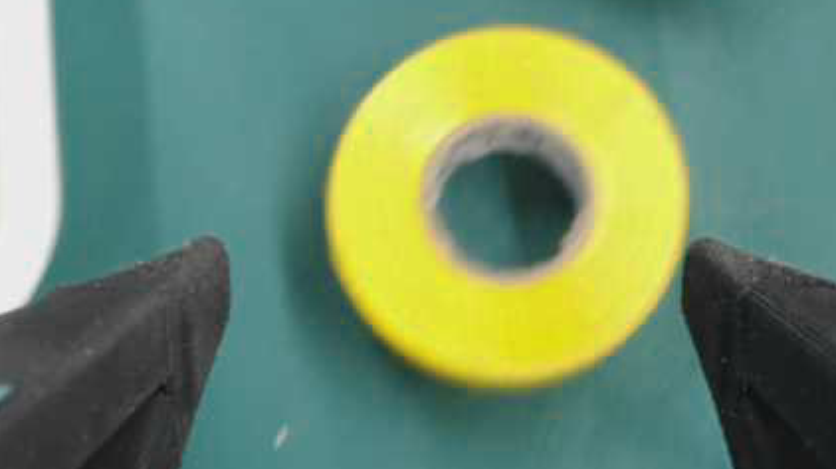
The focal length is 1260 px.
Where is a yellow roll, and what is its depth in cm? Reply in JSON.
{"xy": [547, 95], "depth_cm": 26.6}
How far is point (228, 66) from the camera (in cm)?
28.7
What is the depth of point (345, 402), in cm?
26.6
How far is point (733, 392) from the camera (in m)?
0.14
